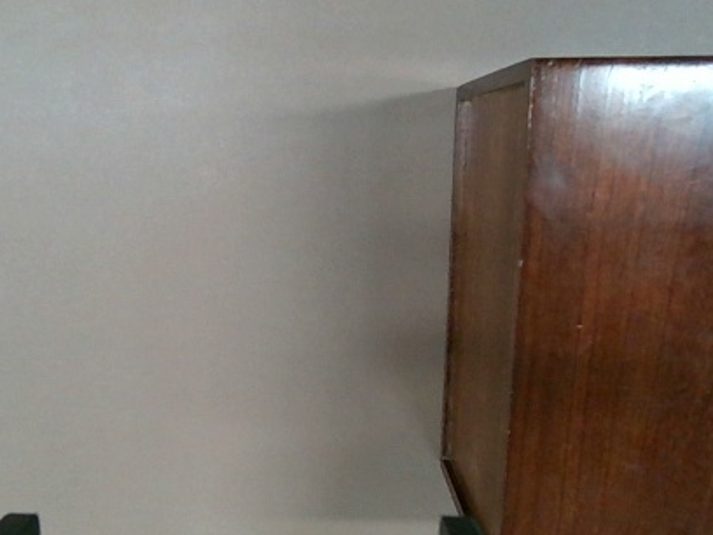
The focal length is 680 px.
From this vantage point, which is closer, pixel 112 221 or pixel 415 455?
pixel 112 221

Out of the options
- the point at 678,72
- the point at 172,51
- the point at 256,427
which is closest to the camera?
the point at 678,72

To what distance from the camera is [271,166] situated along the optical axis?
0.599m

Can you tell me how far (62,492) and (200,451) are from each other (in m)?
0.150

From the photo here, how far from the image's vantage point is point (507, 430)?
1.404ft

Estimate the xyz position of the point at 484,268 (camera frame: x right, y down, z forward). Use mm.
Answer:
(89, 1, 492)

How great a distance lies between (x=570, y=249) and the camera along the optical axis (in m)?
0.407

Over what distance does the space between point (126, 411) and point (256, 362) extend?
137 mm

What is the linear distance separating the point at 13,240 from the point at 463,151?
413 millimetres

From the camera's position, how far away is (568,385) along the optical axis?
422mm

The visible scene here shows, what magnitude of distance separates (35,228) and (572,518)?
50.0 centimetres

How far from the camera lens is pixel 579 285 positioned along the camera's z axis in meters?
0.411

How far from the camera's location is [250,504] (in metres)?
0.656

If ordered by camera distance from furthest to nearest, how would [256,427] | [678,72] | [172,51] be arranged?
[256,427] → [172,51] → [678,72]

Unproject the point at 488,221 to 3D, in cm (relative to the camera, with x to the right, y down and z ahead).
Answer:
(9.1, -3.2, 49.0)

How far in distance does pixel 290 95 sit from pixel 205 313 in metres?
0.211

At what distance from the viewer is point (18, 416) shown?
0.628 meters

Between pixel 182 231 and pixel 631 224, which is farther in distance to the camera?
pixel 182 231

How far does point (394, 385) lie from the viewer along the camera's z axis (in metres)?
0.641

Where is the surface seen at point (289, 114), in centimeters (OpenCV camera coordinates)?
(-6.0, -13.3, 59.2)

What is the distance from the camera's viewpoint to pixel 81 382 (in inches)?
24.62

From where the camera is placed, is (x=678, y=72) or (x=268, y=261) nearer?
(x=678, y=72)

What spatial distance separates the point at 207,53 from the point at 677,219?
388 mm
